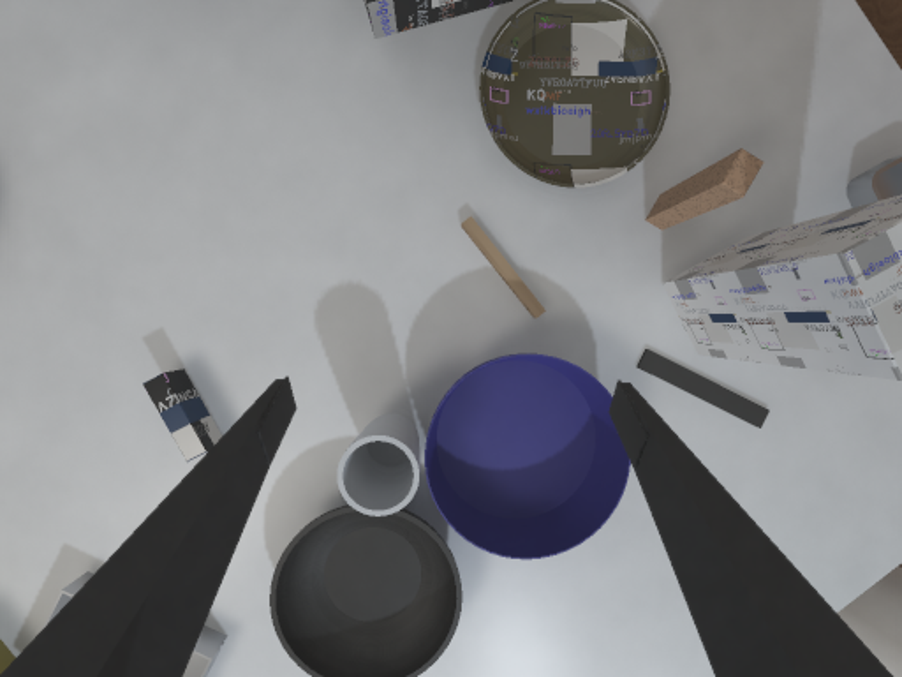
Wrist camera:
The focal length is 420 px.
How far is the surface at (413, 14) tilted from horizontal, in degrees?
90
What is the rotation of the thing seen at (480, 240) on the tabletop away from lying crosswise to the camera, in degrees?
51
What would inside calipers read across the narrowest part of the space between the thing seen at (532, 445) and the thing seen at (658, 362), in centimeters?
4.5
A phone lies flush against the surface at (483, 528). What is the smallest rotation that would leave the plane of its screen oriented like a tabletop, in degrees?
79
